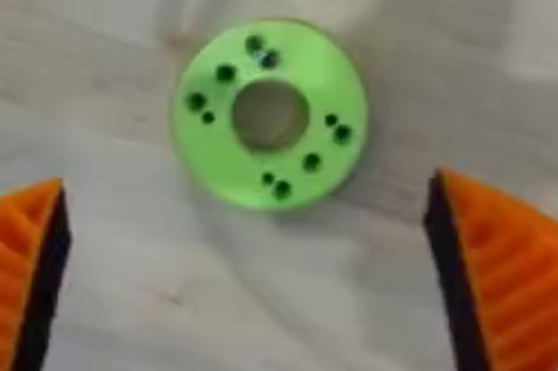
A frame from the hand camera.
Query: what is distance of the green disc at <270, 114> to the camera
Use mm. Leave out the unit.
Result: 393
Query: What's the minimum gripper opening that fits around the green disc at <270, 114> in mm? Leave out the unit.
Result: 89
